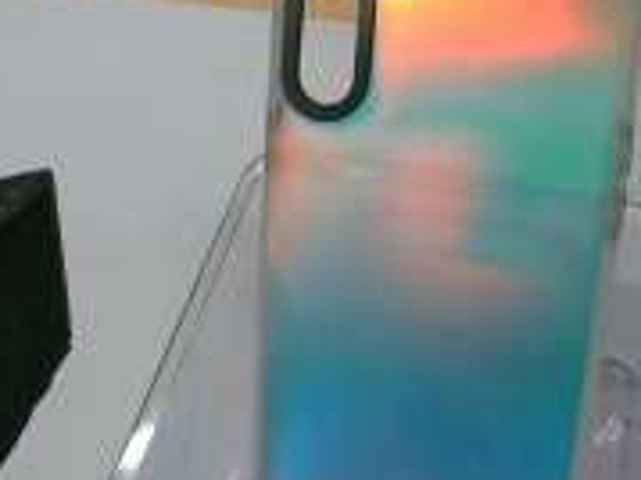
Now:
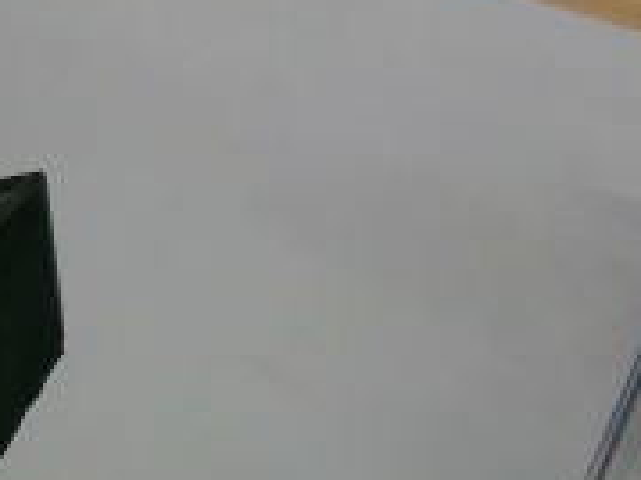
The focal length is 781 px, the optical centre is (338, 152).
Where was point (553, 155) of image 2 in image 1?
[181, 180]
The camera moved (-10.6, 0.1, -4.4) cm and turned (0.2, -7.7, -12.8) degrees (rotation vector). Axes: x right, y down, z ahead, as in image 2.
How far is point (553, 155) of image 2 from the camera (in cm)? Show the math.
Same point in image 1: (181, 180)
Lens distortion: small
Corrected for the turn = (181, 180) rotated by (-0.2, 7.7, 12.8) degrees = (285, 159)
Disparity in x = 285 - 553 = -268 px
Pixels from centre = 285 - 338 = -53 px
Depth = (focal length × move right - pixels from centre × move ahead) / disparity = (781 × (-10.6) - (-53) × (-4.4)) / (-268) = (-8278.6 - 233.2) / (-268) = -8511.8 / (-268) = 31.8 cm
